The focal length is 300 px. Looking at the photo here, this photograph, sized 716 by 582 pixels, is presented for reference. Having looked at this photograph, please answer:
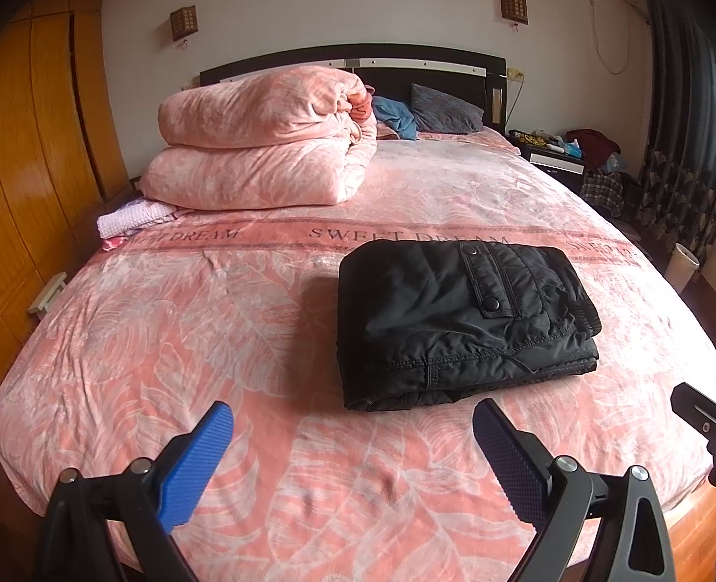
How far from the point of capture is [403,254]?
0.381 m

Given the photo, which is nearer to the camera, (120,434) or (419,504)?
(419,504)

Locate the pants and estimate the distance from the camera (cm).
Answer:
[460, 320], 31.0 cm

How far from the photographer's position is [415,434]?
28.1 centimetres

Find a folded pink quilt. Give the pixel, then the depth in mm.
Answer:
(265, 144), 658 mm

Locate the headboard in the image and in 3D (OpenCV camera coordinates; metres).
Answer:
(353, 63), at (-0.019, -1.382, 1.428)

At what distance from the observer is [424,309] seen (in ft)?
1.064

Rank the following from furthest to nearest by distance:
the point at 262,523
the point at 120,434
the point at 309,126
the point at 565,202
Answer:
the point at 565,202
the point at 309,126
the point at 120,434
the point at 262,523

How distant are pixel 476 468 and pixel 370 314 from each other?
198 mm

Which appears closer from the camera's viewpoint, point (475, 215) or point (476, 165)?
point (475, 215)

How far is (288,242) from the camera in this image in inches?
22.64

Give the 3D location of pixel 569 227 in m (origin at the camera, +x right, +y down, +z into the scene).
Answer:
(0.558, -0.181, 0.640)

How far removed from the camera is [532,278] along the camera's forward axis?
1.107ft

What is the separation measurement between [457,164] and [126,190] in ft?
7.208

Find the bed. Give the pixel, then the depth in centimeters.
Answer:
(206,324), 40.9 centimeters

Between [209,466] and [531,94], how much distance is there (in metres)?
2.311

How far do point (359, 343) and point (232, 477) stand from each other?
195 millimetres

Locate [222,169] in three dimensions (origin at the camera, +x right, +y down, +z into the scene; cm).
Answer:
(-34.3, -31.9, 67.1)

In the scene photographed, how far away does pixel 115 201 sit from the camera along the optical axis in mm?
1566

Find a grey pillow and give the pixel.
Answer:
(443,112)

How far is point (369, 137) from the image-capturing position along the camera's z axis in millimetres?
964

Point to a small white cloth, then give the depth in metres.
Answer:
(130, 217), 0.680 metres

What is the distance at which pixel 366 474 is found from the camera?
25.0 centimetres
